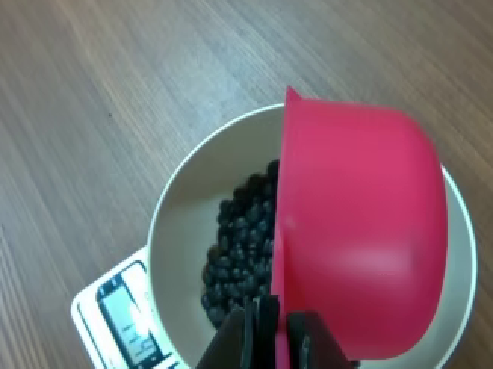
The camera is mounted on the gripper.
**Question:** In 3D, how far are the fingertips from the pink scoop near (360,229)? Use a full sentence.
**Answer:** The Euclidean distance from the gripper fingertips to the pink scoop near (360,229) is 4.4 cm.

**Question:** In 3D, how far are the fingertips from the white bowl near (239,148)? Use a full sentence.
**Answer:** The Euclidean distance from the gripper fingertips to the white bowl near (239,148) is 20.8 cm.

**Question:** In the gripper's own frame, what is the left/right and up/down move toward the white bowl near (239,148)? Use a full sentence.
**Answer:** In the gripper frame, pointing the fingers straight at the white bowl near (239,148) calls for a shift of 2.3 cm left and 4.9 cm down.

